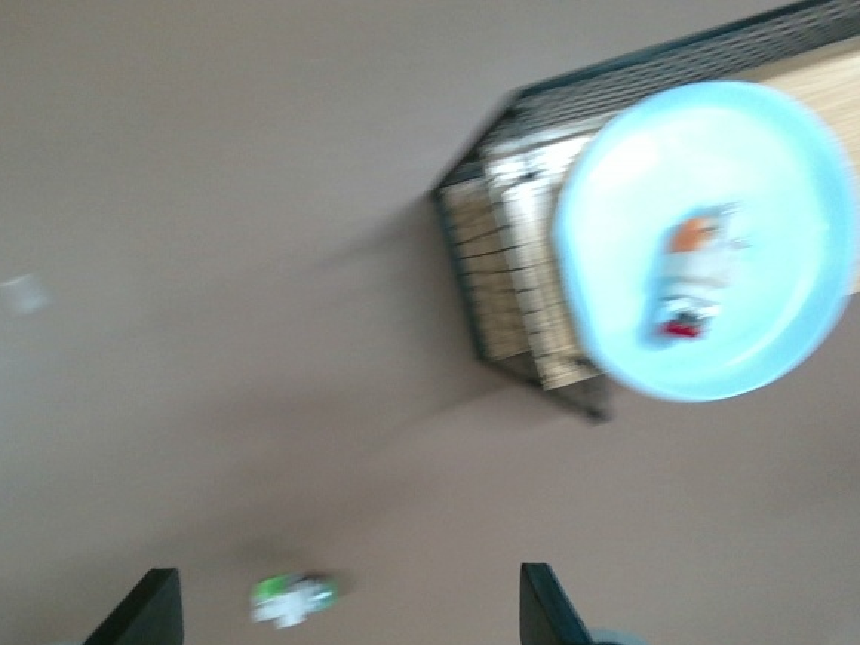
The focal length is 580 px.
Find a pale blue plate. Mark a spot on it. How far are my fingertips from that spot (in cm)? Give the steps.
Where the fingertips would meet: pixel (354, 579), depth ~ 16.4 cm
Pale blue plate: pixel (700, 147), depth ~ 34.1 cm
Ahead = object depth - fingertip depth = 34.1 - 16.4 = 17.7 cm
Right of the fingertips ~ 19.6 cm
Down from the fingertips ~ -19.1 cm
Distance = sqrt(ahead**2 + right**2 + down**2) = sqrt(17.7**2 + 19.6**2 + (-19.1)**2) = 32.6 cm
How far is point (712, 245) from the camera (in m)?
0.341
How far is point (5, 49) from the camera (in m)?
0.451
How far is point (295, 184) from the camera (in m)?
0.483
